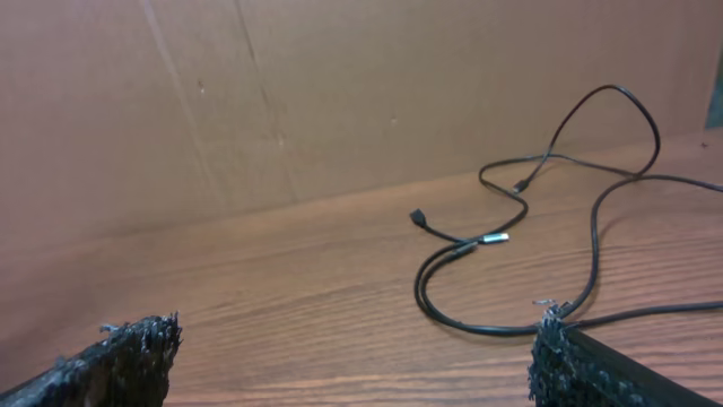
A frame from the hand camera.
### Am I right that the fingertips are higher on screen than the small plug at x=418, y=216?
no

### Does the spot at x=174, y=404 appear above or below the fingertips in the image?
below

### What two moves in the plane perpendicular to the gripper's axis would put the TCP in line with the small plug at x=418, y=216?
right by 0.079 m, then down by 0.153 m

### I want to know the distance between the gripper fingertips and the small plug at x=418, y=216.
0.411 m

